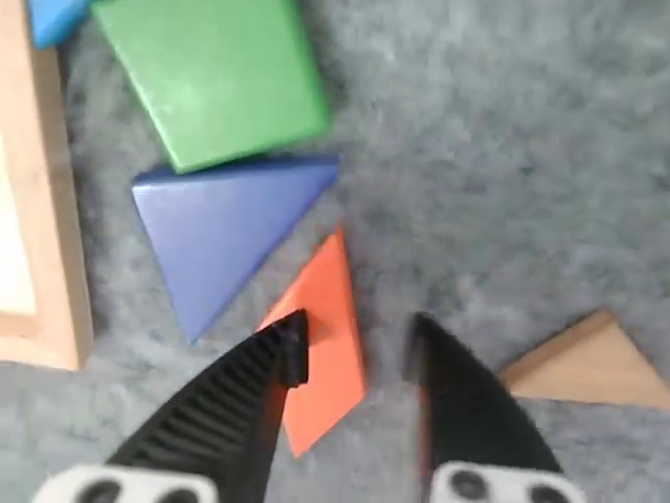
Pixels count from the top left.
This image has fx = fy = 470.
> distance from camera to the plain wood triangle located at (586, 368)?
about 12.3 centimetres
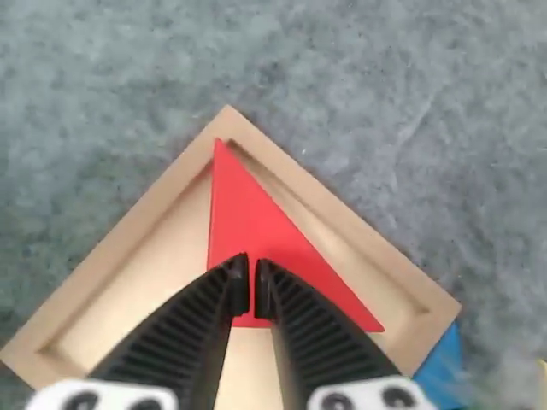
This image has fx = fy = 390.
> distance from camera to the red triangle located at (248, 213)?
about 14.1 centimetres
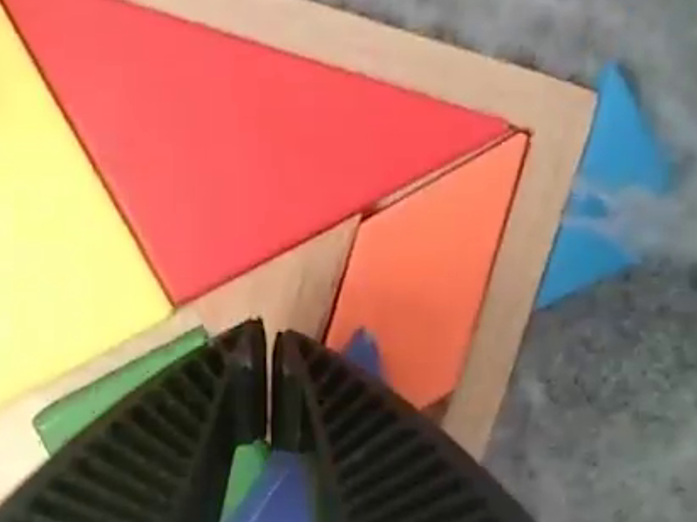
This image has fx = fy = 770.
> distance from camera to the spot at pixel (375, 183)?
about 14.0 centimetres
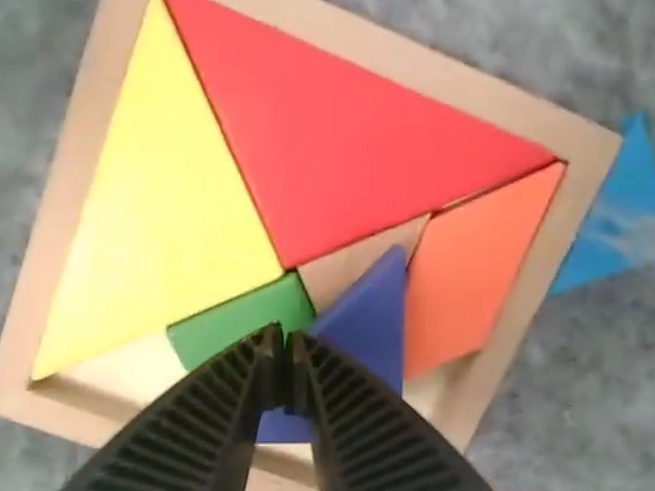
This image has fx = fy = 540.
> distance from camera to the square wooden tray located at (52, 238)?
about 12.7 centimetres
